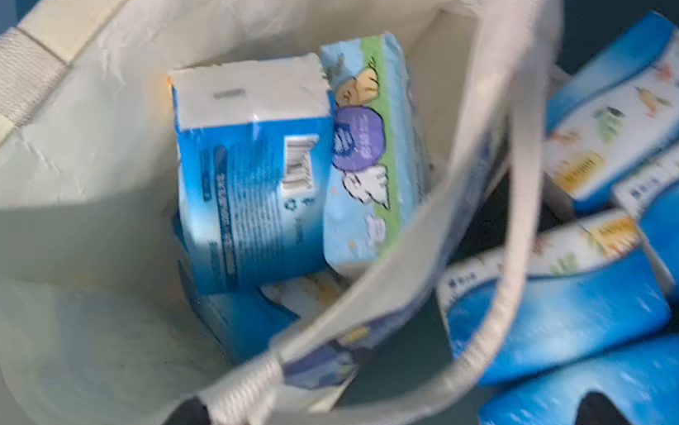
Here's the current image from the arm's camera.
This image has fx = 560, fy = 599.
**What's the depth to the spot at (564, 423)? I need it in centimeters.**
~33.6 cm.

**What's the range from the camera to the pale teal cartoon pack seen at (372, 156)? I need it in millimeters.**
~328 mm.

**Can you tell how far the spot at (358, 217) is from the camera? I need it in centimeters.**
~32.9 cm.

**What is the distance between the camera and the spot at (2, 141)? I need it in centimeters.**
~28.7 cm.

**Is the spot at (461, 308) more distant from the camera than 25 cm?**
Yes.

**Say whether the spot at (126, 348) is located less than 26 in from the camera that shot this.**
Yes.

